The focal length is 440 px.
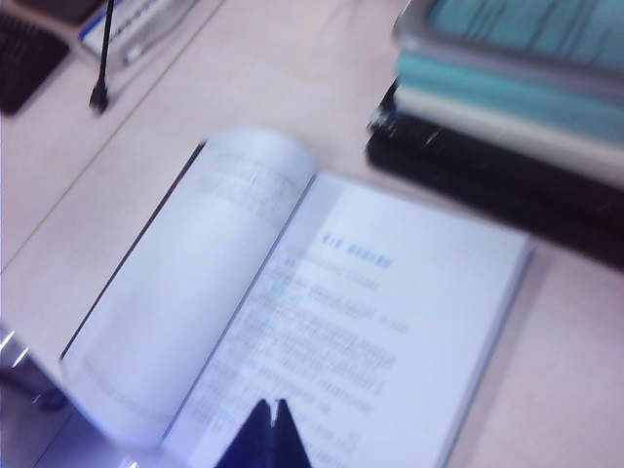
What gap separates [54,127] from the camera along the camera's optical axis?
588mm

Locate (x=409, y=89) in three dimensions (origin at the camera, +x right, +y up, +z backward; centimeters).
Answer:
(7.1, 11.1, -34.3)

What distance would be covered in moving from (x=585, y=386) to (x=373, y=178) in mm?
223

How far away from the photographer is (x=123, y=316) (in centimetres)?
35.0

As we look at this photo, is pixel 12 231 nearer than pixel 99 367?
No

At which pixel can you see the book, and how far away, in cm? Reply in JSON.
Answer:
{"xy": [341, 312], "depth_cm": 33.9}

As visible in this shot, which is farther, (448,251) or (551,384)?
(448,251)

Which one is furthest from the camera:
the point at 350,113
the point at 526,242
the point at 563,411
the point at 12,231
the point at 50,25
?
the point at 50,25

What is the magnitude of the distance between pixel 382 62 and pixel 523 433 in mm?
356

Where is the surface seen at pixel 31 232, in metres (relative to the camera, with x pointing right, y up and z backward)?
(-0.330, 0.000, -0.515)

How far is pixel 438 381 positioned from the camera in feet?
0.98

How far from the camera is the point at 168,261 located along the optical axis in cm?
35.8

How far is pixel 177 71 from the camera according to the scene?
21.95 inches

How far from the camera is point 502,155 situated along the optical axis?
0.33 m

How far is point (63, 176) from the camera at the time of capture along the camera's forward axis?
539 millimetres

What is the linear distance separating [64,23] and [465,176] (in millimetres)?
653

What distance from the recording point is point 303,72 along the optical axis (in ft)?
1.60

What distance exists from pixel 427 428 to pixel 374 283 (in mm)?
106
